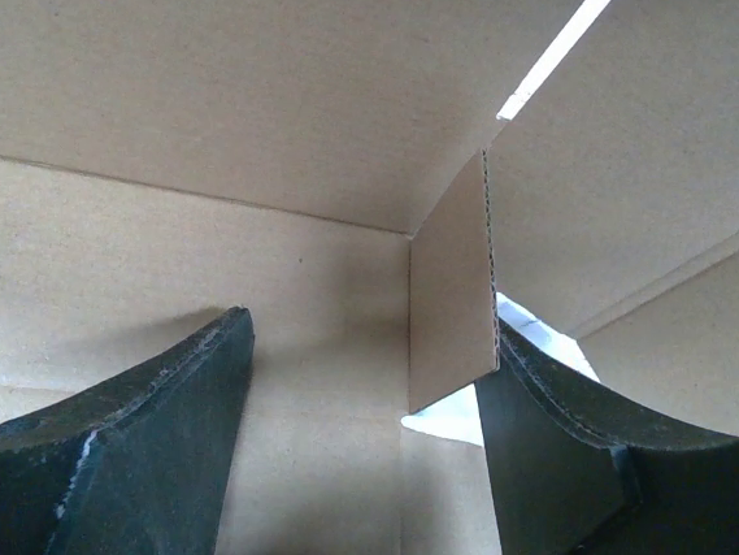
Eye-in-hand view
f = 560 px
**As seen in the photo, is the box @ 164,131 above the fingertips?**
yes

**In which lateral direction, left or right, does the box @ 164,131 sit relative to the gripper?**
left

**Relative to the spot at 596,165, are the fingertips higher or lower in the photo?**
lower

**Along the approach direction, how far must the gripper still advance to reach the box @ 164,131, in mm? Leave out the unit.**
27

